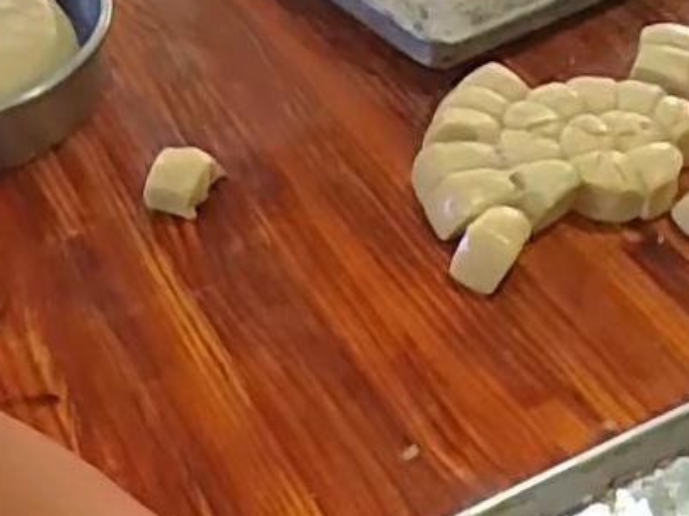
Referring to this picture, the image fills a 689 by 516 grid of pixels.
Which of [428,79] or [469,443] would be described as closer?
[469,443]

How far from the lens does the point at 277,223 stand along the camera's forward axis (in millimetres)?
885

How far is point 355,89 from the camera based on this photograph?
1.029 m

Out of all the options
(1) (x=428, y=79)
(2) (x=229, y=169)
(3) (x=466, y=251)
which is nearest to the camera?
(3) (x=466, y=251)

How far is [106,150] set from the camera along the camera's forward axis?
0.957 meters

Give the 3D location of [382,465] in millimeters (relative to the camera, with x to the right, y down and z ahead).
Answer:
(27, 145, 733)

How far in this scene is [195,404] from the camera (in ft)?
2.496

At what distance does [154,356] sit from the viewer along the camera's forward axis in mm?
793

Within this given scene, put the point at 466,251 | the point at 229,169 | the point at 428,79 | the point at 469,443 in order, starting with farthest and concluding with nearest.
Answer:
the point at 428,79 → the point at 229,169 → the point at 466,251 → the point at 469,443

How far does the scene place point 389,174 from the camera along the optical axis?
922 millimetres

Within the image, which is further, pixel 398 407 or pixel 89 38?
pixel 89 38

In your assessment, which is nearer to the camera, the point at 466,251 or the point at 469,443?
the point at 469,443

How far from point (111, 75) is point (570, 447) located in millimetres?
567

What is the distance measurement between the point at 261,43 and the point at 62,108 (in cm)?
21.2

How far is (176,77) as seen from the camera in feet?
3.415

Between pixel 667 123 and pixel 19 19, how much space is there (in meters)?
0.610

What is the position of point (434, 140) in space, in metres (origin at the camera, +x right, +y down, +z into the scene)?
(0.079, -0.104, 0.921)

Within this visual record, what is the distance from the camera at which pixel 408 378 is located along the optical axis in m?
0.784

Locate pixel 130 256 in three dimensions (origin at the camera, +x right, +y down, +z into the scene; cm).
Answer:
(-17.7, -0.2, 87.7)

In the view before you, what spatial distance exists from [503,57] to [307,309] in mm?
367

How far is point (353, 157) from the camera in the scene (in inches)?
37.56

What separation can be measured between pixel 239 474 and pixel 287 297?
0.157 meters

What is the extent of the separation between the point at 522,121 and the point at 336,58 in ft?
0.796
